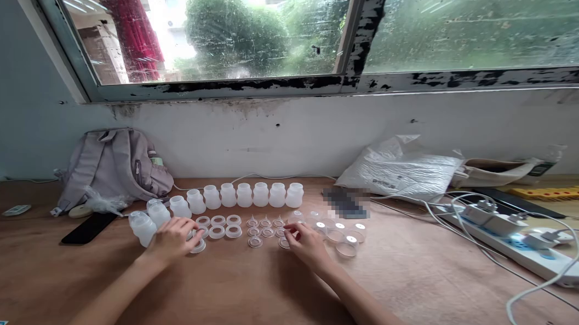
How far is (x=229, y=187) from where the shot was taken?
20.34 inches

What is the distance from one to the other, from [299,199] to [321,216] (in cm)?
8.2

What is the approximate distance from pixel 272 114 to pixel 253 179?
33.9 centimetres

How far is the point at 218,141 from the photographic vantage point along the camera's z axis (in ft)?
2.10

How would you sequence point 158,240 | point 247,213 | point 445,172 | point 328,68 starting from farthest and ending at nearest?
point 445,172
point 328,68
point 247,213
point 158,240

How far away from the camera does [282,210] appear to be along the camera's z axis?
565mm

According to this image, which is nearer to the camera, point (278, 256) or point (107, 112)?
point (278, 256)

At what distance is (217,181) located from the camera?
73.0 centimetres

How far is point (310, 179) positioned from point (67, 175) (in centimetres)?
92.4

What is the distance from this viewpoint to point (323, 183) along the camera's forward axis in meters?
0.77

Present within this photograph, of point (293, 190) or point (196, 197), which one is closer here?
point (196, 197)

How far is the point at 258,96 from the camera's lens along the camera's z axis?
2.049 feet

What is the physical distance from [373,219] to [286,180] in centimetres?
33.6

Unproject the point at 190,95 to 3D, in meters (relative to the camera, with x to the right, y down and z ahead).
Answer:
(-0.349, -0.324, 0.563)

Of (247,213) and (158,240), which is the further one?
(247,213)

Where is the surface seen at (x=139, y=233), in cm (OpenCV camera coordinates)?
(-34.7, 22.7, 32.5)

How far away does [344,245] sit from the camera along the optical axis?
1.535 feet

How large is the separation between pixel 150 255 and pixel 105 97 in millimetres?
728

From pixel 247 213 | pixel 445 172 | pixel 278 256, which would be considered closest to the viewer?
pixel 278 256

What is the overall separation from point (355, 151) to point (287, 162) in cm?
25.9

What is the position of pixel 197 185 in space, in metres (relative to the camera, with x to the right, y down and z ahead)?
(-0.402, 0.135, 0.695)

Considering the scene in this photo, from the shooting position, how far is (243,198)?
1.754 ft

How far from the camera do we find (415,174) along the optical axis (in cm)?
71.2
